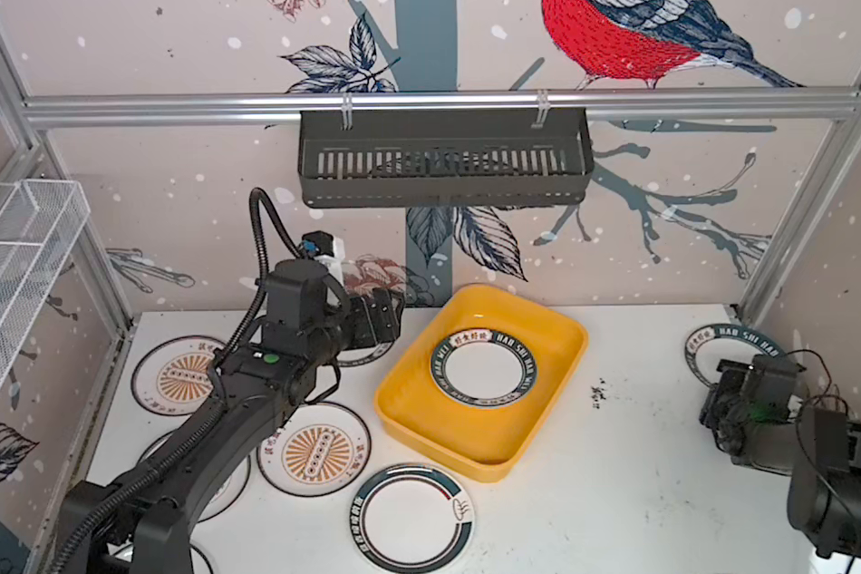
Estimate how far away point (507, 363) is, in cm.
113.0
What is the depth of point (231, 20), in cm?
87.7
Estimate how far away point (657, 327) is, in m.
1.195
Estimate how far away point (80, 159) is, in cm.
101.8
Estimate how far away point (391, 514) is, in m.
0.961
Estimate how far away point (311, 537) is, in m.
0.950
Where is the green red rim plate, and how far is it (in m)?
(406, 520), 0.952 m
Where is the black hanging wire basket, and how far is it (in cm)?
(350, 159), 95.2 cm
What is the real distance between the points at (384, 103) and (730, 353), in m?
0.730
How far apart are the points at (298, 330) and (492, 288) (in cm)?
60.5
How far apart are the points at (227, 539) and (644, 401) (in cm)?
70.3
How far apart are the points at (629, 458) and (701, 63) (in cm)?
58.1
